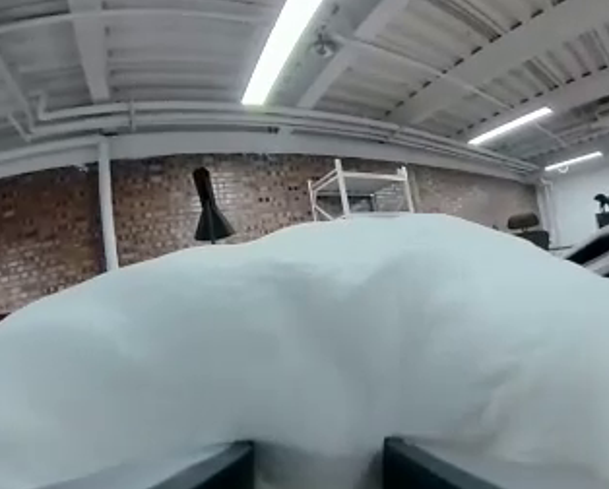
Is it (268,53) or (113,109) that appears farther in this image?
(113,109)

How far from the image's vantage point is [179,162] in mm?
2901

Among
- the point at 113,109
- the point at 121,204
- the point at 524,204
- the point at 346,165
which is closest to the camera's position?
the point at 113,109

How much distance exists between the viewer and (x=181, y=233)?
2773mm

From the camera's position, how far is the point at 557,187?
4.536 metres

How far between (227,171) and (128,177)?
0.994 m

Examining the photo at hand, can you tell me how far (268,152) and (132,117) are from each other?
1.442 m

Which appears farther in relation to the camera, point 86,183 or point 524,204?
point 524,204

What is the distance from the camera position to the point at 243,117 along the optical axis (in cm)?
288.3

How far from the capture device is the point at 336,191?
3364 millimetres

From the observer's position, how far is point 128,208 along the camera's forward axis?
2.614 m

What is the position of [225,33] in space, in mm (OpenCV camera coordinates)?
(-645, -1766, 2219)

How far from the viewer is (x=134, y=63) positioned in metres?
2.243

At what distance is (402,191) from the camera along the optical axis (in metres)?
3.885

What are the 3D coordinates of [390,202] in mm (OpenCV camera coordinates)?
(1141, -574, 3855)

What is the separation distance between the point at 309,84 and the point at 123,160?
1.922 m

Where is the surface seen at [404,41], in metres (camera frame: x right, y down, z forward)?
(0.931, -1.998, 2.565)

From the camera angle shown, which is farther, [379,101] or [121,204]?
[379,101]

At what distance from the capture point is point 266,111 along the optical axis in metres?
2.887

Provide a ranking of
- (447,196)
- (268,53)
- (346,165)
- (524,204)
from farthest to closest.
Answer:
(524,204) > (447,196) > (346,165) > (268,53)

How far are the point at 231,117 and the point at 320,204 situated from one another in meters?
1.365

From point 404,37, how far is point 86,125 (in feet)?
9.776

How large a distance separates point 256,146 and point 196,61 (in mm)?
1085
